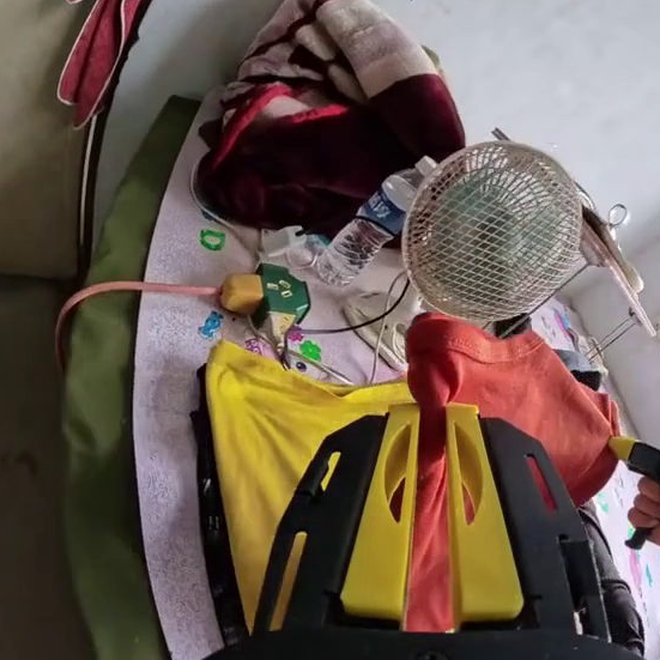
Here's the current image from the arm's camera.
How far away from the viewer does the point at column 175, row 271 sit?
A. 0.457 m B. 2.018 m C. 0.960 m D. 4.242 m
A
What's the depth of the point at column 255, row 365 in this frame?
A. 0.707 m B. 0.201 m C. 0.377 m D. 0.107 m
C
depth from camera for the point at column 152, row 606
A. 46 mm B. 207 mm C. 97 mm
B
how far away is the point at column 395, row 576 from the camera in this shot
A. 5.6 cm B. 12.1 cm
A
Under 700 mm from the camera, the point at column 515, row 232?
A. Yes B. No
A
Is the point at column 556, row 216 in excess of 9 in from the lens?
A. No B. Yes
B
